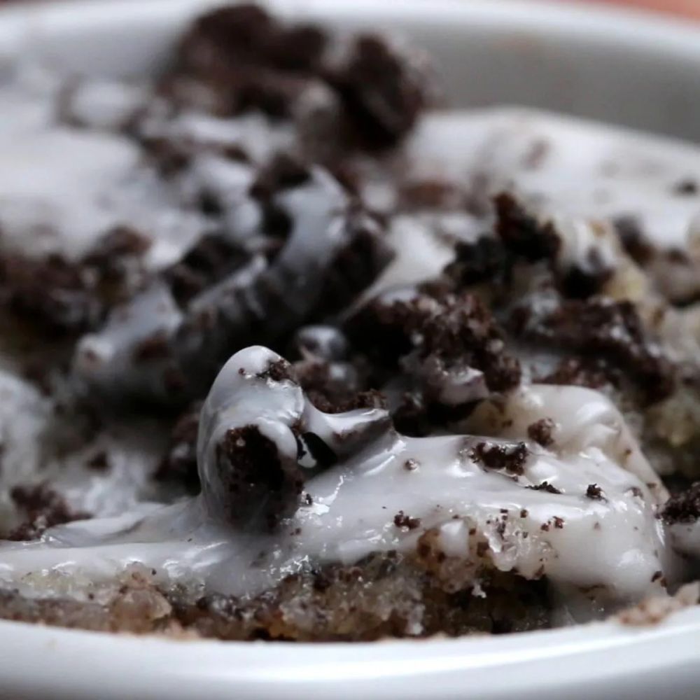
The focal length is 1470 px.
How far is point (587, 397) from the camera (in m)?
0.14
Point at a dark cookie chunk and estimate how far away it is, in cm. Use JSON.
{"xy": [437, 334], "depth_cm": 13.7}
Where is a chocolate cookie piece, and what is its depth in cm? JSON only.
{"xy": [600, 339], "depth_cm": 14.5}
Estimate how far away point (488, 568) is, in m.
0.12
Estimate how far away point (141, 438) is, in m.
0.16
